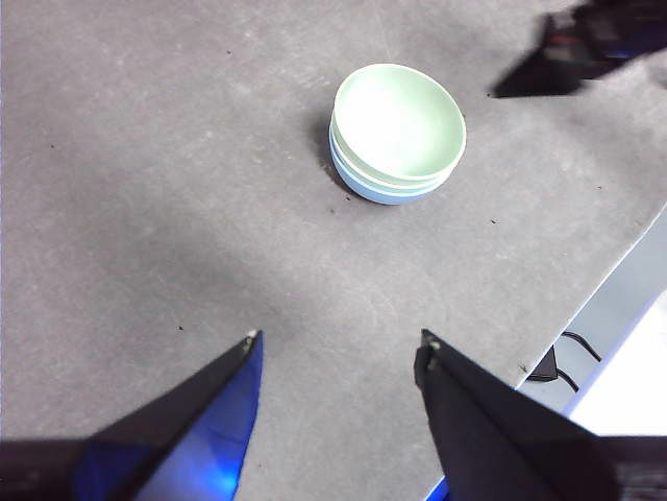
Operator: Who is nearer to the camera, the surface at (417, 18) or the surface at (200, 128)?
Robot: surface at (200, 128)
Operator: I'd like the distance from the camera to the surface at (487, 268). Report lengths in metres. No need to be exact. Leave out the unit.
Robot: 0.51
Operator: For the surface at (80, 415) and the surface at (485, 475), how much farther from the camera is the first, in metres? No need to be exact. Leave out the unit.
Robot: 0.30
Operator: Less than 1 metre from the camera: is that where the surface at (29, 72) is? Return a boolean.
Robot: True
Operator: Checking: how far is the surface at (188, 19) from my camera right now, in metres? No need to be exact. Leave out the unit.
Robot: 0.59
